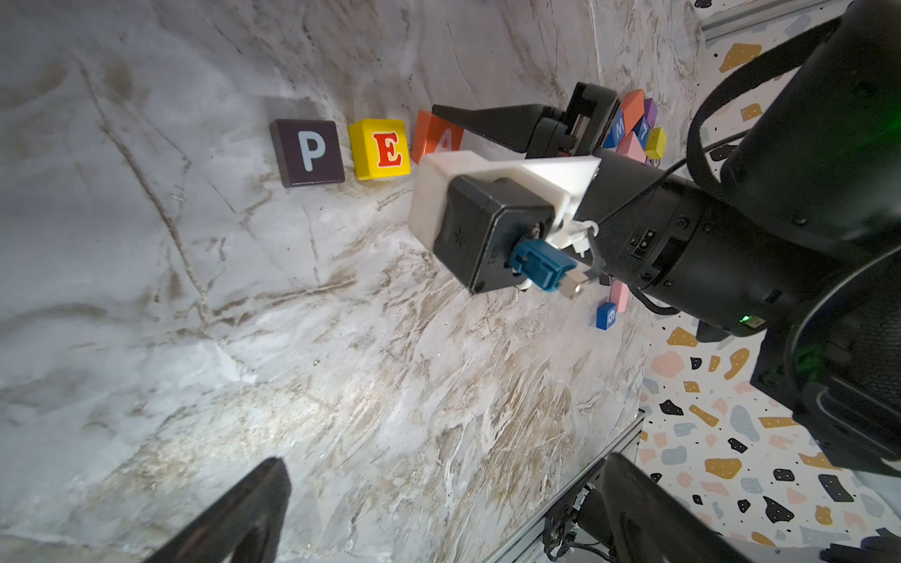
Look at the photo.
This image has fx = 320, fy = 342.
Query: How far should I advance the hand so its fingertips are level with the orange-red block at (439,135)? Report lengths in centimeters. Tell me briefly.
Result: Something like 15.9 centimetres.
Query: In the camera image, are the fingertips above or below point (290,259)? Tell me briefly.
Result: In the camera image, the fingertips are below point (290,259).
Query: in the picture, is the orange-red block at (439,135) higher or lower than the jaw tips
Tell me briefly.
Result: In the picture, the orange-red block at (439,135) appears higher than the jaw tips.
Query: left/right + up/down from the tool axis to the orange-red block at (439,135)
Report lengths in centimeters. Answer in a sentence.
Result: That's 0.4 centimetres left and 8.1 centimetres up.
